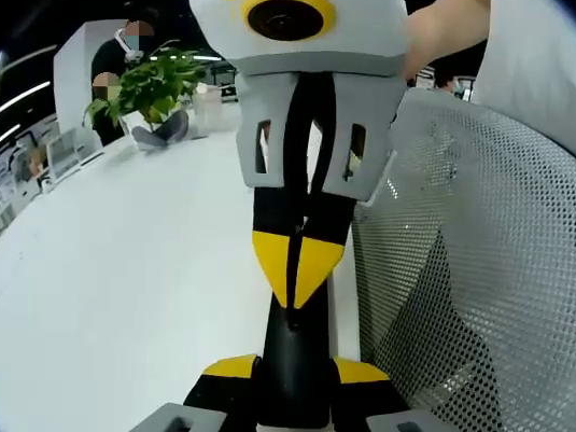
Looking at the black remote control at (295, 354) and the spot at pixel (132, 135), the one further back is the spot at pixel (132, 135).
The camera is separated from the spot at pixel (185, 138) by 587mm.
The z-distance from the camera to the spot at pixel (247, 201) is 267mm.
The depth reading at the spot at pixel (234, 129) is 613mm.
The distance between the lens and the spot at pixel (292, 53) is 73mm.
